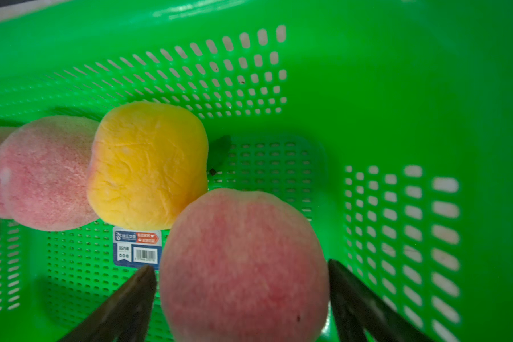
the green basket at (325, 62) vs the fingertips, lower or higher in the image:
Higher.
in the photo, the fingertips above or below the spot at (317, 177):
Below.
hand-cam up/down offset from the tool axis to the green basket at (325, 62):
8.8 centimeters up.
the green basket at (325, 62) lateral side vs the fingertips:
Right.
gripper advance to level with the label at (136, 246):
6.4 centimeters.
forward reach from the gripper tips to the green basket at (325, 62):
2.6 centimeters.
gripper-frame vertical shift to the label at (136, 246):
5.3 centimeters down.
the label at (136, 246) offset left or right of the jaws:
9.7 centimeters left.
